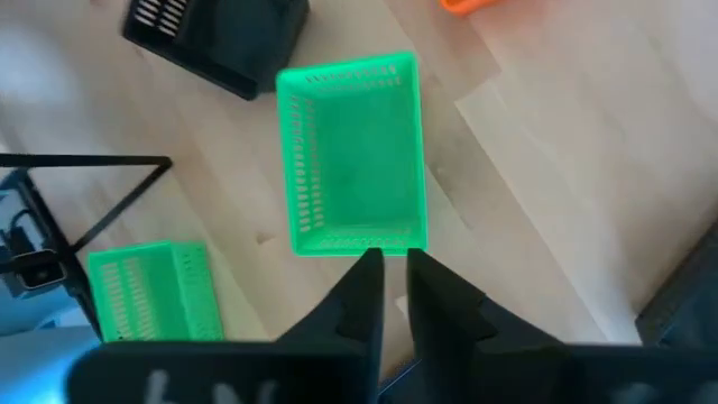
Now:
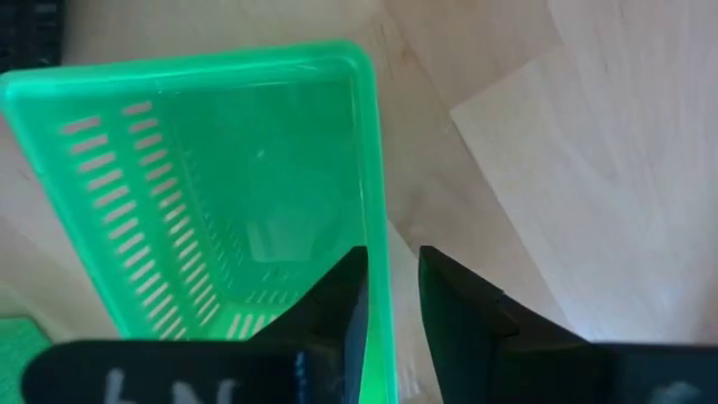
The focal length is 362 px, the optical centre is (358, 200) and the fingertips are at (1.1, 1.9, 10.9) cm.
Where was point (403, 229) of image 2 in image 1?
[433, 169]
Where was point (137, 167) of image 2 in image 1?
[306, 137]
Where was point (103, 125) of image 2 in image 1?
[302, 102]
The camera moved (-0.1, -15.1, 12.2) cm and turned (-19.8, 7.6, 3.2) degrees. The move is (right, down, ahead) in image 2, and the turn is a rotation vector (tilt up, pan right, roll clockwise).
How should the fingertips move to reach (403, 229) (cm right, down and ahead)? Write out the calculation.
Same point in image 1: (433, 169)
Lens distortion: small
Without the rotation = (433, 169) rotated by (19.8, -7.6, -3.2) degrees = (383, 32)
Shift in y = 32 - 229 = -197 px
Pixels from centre = 32 - 200 = -168 px
Depth = (focal length * move down - pixels from centre * move ahead) / shift = (362 * (-15.1) - (-168) * 12.2) / (-197) = (-5466.2 - (-2049.6)) / (-197) = -3416.6 / (-197) = 17.3 cm
Right of the camera = (x - centre x) * depth / focal length = (403 - 358) * 17.3 / 362 = 2.2 cm
Down from the camera = (y - centre y) * depth / focal length = (229 - 200) * 17.3 / 362 = 1.4 cm
From the fingertips = (right, down, depth) - fingertips = (2.2, 1.4, 17.3) - (1.1, 1.9, 10.9) = (1.1, -0.5, 6.4) cm
If I closed now, would that point be between the fingertips? no
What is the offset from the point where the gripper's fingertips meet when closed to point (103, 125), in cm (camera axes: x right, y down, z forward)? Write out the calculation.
Same point in image 1: (302, 102)
Lens distortion: small
Without the rotation = (302, 102) rotated by (19.8, -7.6, -3.2) degrees = (225, -54)
Shift in y = -54 - 125 = -179 px
Pixels from centre = -54 - 200 = -254 px
Depth = (focal length * move down - pixels from centre * move ahead) / shift = (362 * (-15.1) - (-254) * 12.2) / (-179) = (-5466.2 - (-3098.8)) / (-179) = -2367.4 / (-179) = 13.2 cm
Right of the camera = (x - centre x) * depth / focal length = (103 - 358) * 13.2 / 362 = -9.3 cm
Down from the camera = (y - centre y) * depth / focal length = (125 - 200) * 13.2 / 362 = -2.7 cm
From the fingertips = (right, down, depth) - fingertips = (-9.3, -2.7, 13.2) - (1.1, 1.9, 10.9) = (-10.4, -4.6, 2.3) cm
If I closed now, would that point be between the fingertips? no
